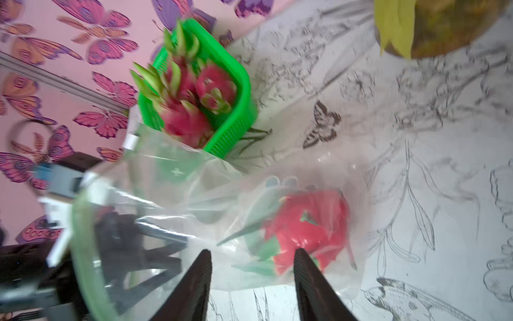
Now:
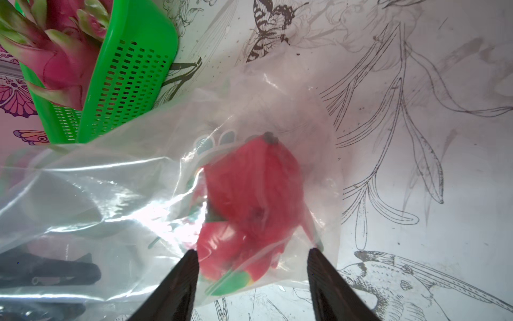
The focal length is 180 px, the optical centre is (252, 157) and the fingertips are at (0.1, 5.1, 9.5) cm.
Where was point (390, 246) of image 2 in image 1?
[401, 276]
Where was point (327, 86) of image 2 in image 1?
[360, 165]
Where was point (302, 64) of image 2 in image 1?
[345, 149]
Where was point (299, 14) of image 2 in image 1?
[344, 120]
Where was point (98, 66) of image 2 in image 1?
[220, 131]
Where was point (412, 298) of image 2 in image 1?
[417, 316]
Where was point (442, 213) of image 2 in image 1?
[434, 257]
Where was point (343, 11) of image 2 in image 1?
[372, 125]
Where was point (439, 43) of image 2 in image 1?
[427, 155]
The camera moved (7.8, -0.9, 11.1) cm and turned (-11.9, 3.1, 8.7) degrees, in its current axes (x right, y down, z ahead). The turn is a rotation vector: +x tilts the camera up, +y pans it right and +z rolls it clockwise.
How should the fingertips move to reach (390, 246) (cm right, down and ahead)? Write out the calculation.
Same point in image 1: (401, 276)
Lens distortion: small, but non-square pixels can throw off triangulation
Depth: about 15.3 cm
Right of the camera: about 11.8 cm
Down from the camera: about 7.1 cm
From the fingertips = (right, down, depth) - fingertips = (11.8, 7.1, 15.3) - (0.1, 5.1, 9.5) = (11.7, 2.0, 5.8) cm
Between the fingers? no
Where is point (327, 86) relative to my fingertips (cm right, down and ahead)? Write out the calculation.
Same point in image 1: (360, 165)
Lens distortion: small, but non-square pixels can throw off triangulation
Depth: about 17.2 cm
Right of the camera: about 7.2 cm
Down from the camera: about -6.3 cm
From the fingertips = (right, down, depth) - fingertips = (7.2, -6.3, 17.2) - (0.1, 5.1, 9.5) = (7.1, -11.4, 7.7) cm
Between the fingers? no
